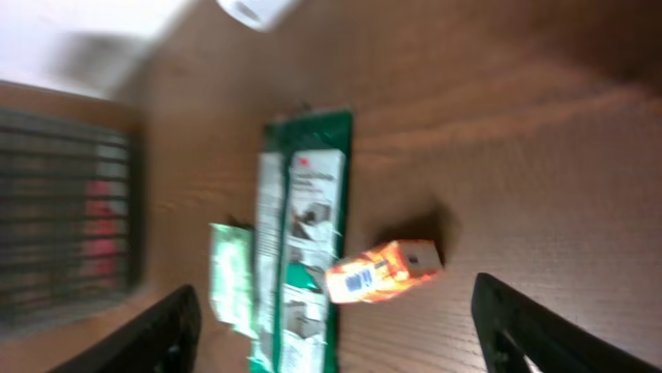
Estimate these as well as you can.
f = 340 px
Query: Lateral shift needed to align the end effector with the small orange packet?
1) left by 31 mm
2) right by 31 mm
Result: 2) right by 31 mm
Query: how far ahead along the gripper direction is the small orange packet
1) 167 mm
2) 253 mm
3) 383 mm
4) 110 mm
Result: 4) 110 mm
